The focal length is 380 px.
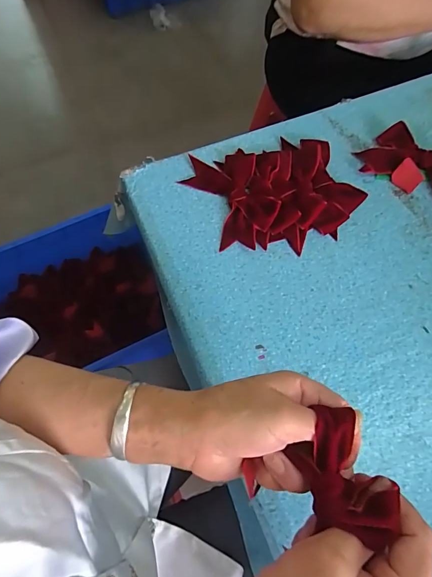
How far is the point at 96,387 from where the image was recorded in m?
0.281

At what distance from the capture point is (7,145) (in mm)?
1484

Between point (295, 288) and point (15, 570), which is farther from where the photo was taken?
point (295, 288)

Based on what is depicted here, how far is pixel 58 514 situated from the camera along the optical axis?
21.5cm

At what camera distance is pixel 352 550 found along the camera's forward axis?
0.737ft

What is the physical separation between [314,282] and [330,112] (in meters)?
0.268

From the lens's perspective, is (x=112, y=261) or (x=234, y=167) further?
(x=112, y=261)

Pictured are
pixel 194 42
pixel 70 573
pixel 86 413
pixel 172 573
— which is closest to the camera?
pixel 70 573

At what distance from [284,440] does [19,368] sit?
210 millimetres

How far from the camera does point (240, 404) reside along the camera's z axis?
0.817 ft

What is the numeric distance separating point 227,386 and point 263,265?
19.8 cm

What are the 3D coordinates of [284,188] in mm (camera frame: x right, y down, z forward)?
(83, -122, 460)

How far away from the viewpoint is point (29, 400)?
10.95 inches

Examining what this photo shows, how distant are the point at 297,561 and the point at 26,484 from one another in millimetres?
161

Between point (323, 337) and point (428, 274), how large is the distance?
14.7 centimetres

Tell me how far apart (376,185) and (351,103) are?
0.475 feet

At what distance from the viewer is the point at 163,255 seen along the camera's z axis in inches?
17.03

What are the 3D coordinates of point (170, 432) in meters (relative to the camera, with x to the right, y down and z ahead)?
(-0.031, 0.096, 0.258)

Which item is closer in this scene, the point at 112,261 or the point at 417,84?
the point at 417,84

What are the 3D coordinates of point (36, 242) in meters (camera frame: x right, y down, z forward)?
(-0.488, -0.125, 1.004)

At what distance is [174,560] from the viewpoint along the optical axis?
1.274 ft

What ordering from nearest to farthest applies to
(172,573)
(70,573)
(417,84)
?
(70,573) < (172,573) < (417,84)

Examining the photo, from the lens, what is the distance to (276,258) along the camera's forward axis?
0.439 metres
